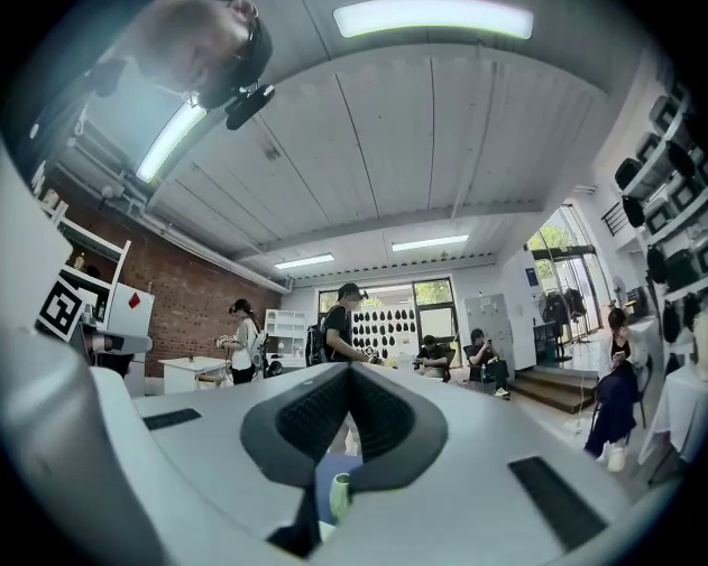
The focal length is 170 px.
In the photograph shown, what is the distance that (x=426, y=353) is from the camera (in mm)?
3102

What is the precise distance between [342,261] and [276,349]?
3024 millimetres

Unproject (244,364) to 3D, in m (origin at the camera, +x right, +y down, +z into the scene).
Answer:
(-1.306, 0.988, 1.705)

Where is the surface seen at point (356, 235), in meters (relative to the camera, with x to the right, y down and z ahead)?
(0.038, -0.772, 2.712)

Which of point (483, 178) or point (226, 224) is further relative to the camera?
point (226, 224)

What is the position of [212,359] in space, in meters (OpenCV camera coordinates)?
(-2.635, 1.452, 2.469)

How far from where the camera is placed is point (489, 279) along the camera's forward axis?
373.0 cm

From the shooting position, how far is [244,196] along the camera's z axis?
1.989 metres

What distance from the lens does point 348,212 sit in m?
2.469

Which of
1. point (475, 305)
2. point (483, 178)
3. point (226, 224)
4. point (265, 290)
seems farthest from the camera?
point (265, 290)

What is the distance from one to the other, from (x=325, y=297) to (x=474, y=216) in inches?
167.41

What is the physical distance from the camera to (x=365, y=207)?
238.6 cm

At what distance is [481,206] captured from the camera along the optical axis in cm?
215.5

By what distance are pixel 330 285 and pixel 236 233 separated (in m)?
2.899

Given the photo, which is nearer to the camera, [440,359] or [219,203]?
[219,203]

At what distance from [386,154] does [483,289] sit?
396.7 cm

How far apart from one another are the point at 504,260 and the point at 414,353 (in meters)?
3.263

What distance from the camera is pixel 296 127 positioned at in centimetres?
123.0

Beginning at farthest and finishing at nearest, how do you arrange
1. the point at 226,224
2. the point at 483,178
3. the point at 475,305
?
the point at 475,305, the point at 226,224, the point at 483,178

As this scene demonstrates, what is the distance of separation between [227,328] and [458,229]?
524.9cm

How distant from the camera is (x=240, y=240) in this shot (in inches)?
118.23

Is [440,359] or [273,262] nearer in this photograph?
[440,359]

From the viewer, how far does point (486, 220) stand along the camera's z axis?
2540mm
